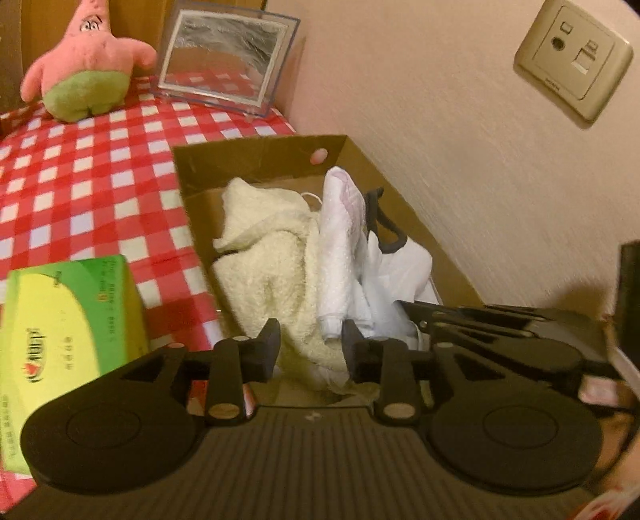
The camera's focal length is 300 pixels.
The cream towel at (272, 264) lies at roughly 18.2 cm from the camera.
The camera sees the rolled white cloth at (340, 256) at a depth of 16.5 cm.
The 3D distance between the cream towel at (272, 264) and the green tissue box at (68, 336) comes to 12.9 cm.
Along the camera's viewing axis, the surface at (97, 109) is 33.6 cm out.
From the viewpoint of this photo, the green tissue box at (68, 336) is 11.1 cm away.
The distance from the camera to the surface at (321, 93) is 39.2 cm.
